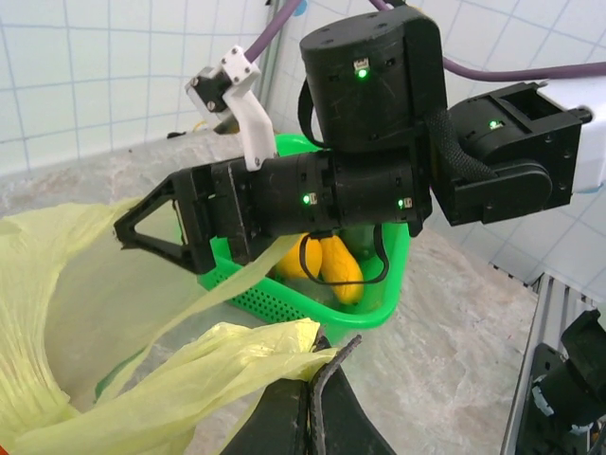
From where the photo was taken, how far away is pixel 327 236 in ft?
0.841

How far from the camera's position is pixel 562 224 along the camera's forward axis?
659 millimetres

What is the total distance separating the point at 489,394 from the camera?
1.491 feet

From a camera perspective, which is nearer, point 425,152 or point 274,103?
point 425,152

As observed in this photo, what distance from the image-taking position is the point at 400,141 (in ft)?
0.680

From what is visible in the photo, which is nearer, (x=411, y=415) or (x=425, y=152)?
(x=425, y=152)

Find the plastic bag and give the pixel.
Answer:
(226, 364)

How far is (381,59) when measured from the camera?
0.583 feet

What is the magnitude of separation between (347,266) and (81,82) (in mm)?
501

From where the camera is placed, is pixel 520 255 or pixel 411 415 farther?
pixel 520 255

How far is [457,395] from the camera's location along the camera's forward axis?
0.442 metres

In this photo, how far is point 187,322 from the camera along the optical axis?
42.2 cm

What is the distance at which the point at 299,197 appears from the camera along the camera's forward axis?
23.7 centimetres

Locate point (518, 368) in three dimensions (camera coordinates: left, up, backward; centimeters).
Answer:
(-29.5, -18.9, -50.0)

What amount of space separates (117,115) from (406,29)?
62.4 cm

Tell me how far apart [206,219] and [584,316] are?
42.1 centimetres

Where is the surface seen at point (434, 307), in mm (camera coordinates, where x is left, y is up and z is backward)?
(-197, -116, -551)

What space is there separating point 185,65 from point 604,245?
2.721 feet
